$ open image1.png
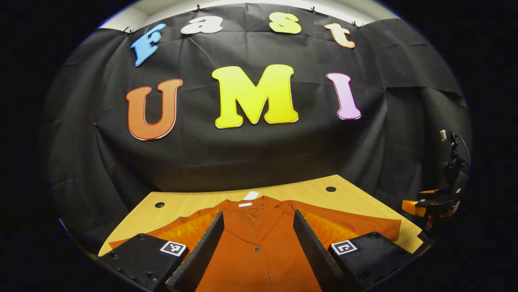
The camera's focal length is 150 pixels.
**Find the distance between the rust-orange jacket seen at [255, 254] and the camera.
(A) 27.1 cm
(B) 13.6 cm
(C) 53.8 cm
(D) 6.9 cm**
A

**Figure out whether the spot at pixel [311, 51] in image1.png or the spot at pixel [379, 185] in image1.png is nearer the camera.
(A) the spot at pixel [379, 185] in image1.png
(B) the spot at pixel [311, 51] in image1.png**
B

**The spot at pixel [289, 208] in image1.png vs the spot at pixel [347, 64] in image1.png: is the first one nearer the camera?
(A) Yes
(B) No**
A

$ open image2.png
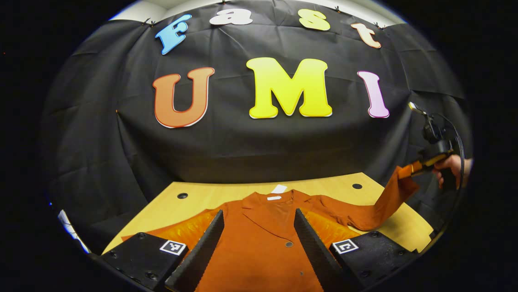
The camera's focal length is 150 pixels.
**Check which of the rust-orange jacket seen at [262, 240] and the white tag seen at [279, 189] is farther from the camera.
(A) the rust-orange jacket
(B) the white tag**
B

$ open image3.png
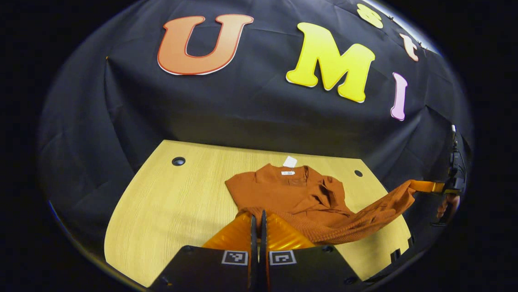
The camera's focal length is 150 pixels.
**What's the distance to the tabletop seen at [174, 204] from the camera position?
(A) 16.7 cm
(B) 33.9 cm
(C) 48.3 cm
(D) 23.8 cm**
B

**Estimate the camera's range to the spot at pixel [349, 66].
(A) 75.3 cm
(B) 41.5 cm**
B

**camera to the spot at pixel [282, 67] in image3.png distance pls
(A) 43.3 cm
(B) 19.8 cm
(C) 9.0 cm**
A

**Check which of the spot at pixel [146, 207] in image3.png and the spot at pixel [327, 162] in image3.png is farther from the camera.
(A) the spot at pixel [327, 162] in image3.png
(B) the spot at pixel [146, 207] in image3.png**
A

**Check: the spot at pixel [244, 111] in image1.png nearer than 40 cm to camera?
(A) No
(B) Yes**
A

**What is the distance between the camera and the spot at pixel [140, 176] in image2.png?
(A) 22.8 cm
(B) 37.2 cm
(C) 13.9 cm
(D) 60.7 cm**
D

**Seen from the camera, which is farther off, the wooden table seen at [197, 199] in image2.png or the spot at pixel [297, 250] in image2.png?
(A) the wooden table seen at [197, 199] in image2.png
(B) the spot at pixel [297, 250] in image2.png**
A

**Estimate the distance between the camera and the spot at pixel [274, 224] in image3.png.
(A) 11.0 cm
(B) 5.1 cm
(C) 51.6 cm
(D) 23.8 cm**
A

